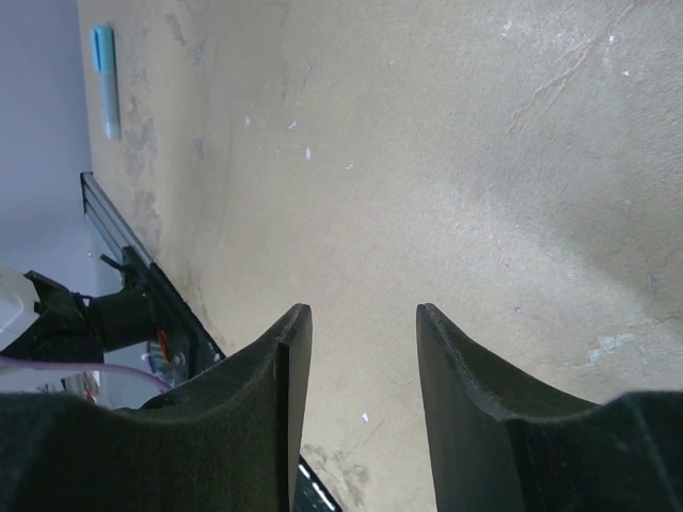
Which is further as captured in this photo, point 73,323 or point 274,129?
point 73,323

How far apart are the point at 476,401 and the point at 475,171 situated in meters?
0.138

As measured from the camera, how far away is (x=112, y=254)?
2.158 ft

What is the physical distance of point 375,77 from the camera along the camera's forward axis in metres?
0.223

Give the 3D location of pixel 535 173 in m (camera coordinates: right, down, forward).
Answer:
(0.073, -0.031, 0.170)

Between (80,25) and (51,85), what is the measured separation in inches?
3.59

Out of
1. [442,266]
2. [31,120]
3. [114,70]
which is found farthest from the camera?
[31,120]

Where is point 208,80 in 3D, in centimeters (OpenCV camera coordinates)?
(-9.9, -13.2, 35.4)

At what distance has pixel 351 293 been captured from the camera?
0.895 ft

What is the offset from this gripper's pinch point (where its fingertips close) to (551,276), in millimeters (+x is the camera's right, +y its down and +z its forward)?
(73, -10, 24)

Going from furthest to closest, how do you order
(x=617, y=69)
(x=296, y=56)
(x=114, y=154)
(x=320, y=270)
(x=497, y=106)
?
(x=114, y=154) → (x=320, y=270) → (x=296, y=56) → (x=497, y=106) → (x=617, y=69)

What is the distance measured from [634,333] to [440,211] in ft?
0.302

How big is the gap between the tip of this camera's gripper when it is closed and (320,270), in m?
0.144

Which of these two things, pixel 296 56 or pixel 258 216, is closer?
pixel 296 56

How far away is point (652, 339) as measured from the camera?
0.489 ft

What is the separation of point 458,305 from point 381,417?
10.2 cm

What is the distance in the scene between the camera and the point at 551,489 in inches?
1.89

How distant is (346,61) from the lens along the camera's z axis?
0.237m

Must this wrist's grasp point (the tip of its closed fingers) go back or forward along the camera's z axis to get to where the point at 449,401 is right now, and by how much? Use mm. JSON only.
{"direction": "back", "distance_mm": 61}

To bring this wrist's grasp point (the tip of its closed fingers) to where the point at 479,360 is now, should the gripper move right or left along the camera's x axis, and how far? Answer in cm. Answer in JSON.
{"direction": "right", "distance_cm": 2.1}

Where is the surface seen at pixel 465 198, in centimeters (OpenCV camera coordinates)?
(5.4, -2.5, 19.7)

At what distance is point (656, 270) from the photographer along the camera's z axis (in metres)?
0.144

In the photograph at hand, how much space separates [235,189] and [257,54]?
102 millimetres

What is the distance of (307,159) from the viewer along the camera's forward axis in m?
0.279

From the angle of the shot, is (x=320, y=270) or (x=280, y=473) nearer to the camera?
(x=280, y=473)

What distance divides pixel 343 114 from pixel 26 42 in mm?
536

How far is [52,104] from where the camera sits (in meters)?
0.630
